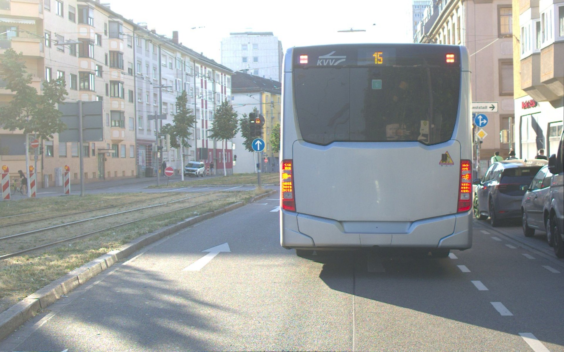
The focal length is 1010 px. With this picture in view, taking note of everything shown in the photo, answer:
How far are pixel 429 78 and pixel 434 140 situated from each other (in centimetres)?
79

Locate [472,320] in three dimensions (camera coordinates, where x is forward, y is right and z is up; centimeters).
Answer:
(996, 190, -146)

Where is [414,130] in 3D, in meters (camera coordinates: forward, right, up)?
(12.87, 1.71, 0.53)

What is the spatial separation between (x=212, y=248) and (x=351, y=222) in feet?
18.5

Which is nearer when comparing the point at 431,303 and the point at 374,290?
the point at 431,303

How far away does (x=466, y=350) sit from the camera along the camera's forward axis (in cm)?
834

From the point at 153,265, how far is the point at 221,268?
3.69 feet

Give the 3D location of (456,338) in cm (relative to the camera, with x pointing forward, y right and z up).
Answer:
(887, 156, -145)

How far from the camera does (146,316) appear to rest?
10155 millimetres

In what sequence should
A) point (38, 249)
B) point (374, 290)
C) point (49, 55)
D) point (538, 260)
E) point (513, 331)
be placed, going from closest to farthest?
point (513, 331) → point (374, 290) → point (538, 260) → point (38, 249) → point (49, 55)

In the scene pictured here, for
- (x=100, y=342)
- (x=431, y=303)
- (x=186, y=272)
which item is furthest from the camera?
(x=186, y=272)

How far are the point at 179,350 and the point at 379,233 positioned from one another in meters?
5.12

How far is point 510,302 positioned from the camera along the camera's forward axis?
11139mm

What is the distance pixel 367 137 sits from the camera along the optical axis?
12.9 meters

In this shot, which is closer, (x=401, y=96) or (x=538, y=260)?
(x=401, y=96)

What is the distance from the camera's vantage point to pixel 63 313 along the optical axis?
10.3 metres

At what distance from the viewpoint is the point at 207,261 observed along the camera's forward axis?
1568 cm

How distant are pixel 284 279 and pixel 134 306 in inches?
119

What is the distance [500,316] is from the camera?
1014cm

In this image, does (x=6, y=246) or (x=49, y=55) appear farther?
(x=49, y=55)

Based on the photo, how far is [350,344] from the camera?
8608 mm

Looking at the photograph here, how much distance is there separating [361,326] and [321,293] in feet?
8.40

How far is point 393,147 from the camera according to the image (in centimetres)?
1282
